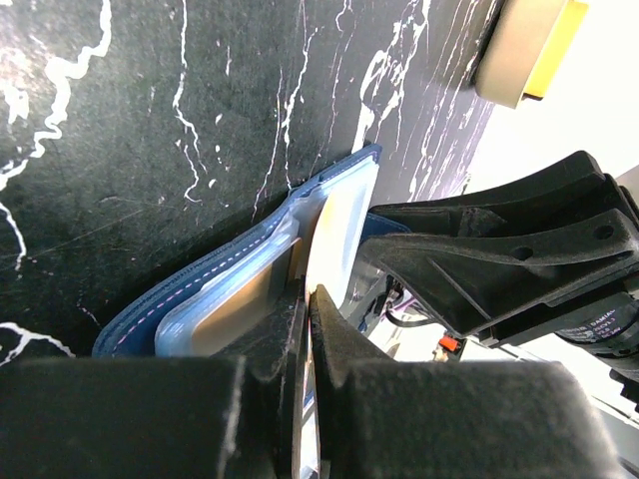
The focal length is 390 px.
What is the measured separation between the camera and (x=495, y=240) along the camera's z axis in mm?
193

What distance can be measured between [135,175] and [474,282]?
18.6cm

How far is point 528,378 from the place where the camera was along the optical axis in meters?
0.033

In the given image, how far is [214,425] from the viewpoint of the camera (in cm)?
3.2

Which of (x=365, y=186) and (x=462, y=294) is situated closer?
(x=365, y=186)

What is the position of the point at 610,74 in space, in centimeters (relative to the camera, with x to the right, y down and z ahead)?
(42.5, -24.0, 55.2)

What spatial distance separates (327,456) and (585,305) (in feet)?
0.584

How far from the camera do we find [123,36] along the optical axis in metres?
0.064

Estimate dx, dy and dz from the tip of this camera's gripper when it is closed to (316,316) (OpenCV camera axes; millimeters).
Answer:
(3, 2, -41)

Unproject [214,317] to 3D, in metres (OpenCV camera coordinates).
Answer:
(-0.028, 0.022, 0.111)

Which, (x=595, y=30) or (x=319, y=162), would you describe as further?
(x=595, y=30)

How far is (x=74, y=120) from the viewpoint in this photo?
0.063 metres

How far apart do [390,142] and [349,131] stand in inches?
2.52

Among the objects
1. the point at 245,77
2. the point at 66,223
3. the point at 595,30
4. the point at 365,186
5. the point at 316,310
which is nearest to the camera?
the point at 66,223

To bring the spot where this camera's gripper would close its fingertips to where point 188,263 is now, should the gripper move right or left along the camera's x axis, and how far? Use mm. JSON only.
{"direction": "left", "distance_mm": 32}

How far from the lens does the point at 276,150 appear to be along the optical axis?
0.393 feet

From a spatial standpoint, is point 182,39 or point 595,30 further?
point 595,30

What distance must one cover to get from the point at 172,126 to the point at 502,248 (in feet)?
0.540

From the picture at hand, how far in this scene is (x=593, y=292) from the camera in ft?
0.614

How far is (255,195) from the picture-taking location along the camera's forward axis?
121 millimetres

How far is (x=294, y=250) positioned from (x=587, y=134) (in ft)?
2.118

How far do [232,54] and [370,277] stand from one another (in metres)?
0.281

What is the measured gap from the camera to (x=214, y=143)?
94 millimetres

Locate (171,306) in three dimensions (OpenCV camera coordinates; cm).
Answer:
(-3.5, 1.6, 9.8)

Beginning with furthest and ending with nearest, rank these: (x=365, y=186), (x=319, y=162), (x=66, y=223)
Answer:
1. (x=365, y=186)
2. (x=319, y=162)
3. (x=66, y=223)

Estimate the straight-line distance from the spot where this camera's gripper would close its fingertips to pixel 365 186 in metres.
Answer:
0.064

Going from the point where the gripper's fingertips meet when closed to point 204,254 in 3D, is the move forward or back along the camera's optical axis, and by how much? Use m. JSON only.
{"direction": "back", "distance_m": 0.038}
